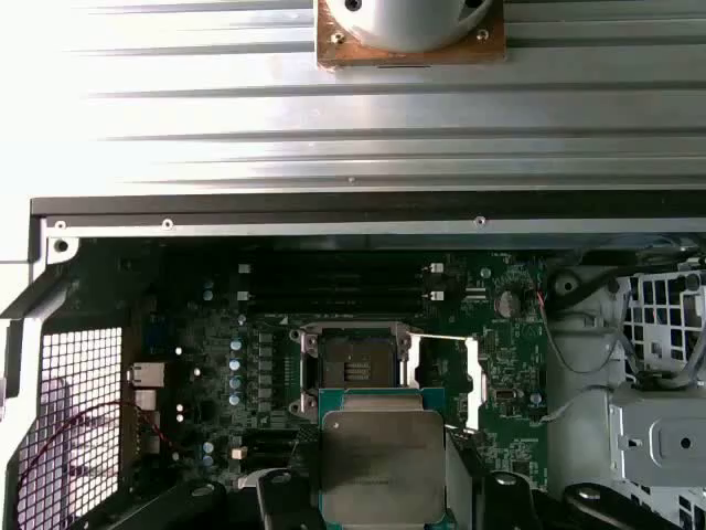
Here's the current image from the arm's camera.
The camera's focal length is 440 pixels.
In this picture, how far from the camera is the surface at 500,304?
33.1 cm
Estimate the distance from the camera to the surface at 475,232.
18.9 cm
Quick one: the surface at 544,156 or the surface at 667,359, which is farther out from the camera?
the surface at 544,156
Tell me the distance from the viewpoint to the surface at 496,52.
35.6 cm
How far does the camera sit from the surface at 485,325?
33.4 cm
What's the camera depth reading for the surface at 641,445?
24.5 cm
